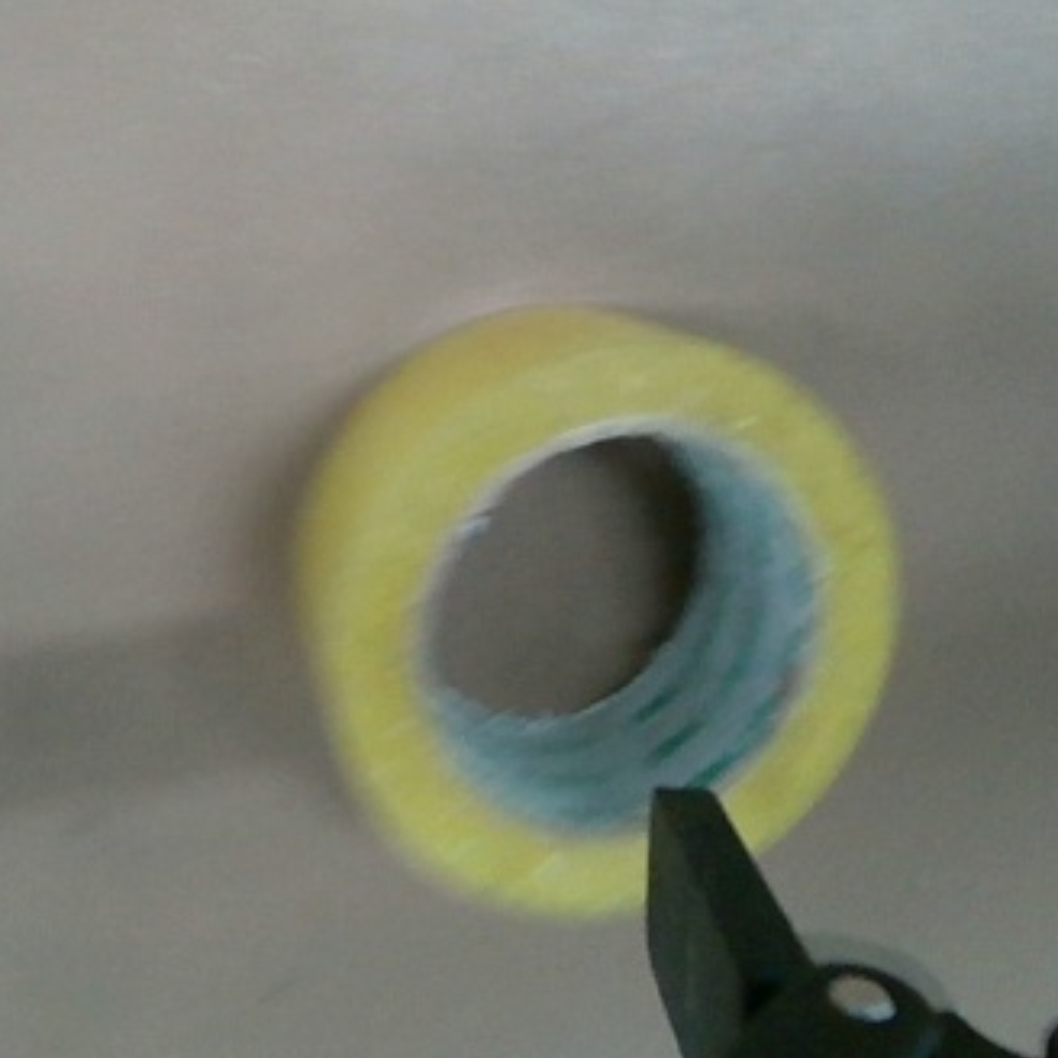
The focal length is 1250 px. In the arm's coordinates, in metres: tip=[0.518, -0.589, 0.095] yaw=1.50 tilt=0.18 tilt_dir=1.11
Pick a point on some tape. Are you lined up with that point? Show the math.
Tape: at (517, 808)
Where the gripper would land: (230, 616)
Error right in the image ≈ 0.050 m
Error up in the image ≈ -0.028 m
Image right, in the arm's axes = (cos(yaw), sin(yaw)) = (cos(1.50), sin(1.50)) = (0.071, 0.997)
Image up, in the arm's axes = (-sin(yaw), cos(yaw)) = (-0.997, 0.071)
Move = error right · image right + error up · image up = 0.050 · (0.071, 0.997) + (-0.028) · (-0.997, 0.071) = (0.031, 0.048) m
Target = tip + move = (0.518, -0.589) + (0.031, 0.048) = (0.549, -0.541) m
Distance to move = √(0.031² + 0.048²) = 0.057 m
Lined up (within 0.02 m)? 0.057 ≥ 0.02, so no
